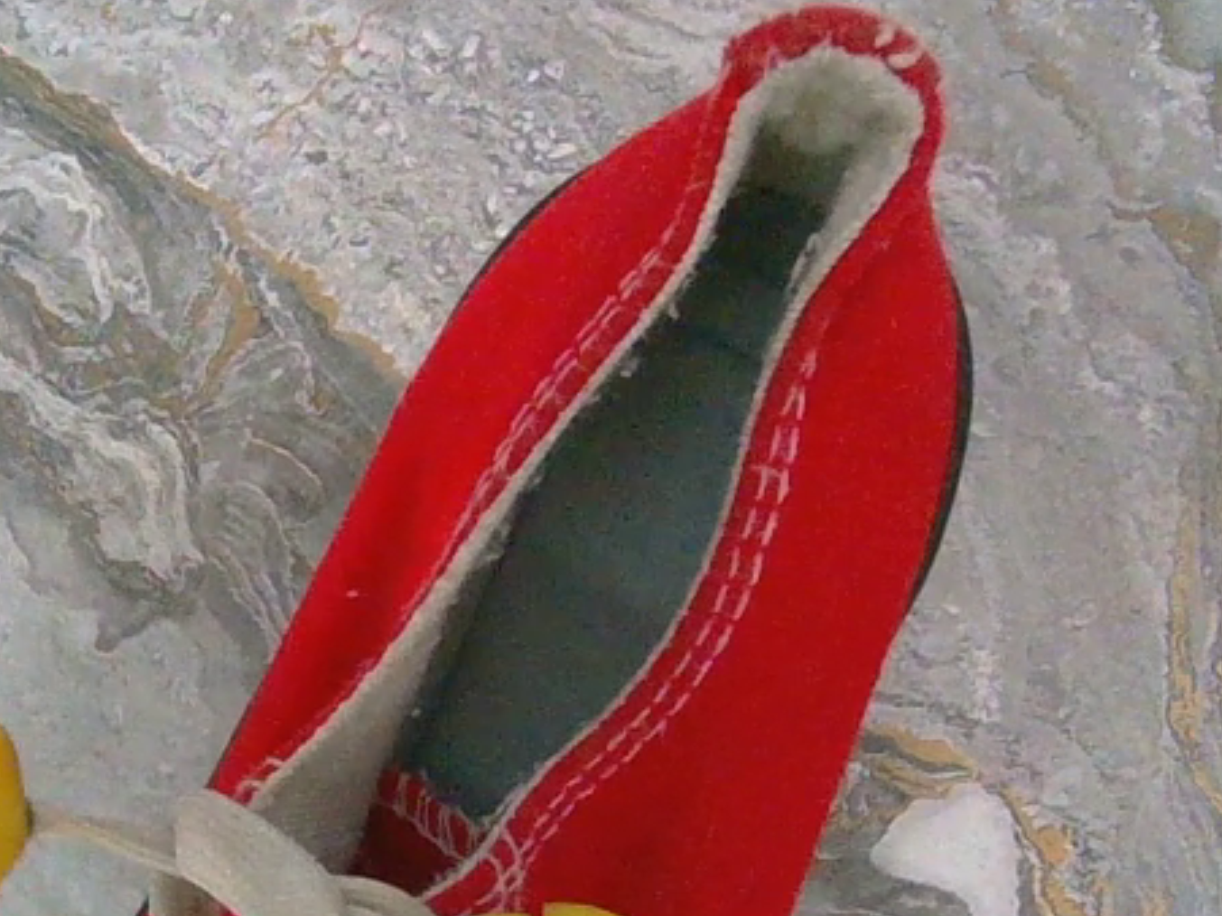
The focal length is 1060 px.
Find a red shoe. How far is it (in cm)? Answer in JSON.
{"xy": [586, 646], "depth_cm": 10.8}
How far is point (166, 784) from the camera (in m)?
0.170
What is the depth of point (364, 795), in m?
0.117
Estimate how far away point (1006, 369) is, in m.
0.148
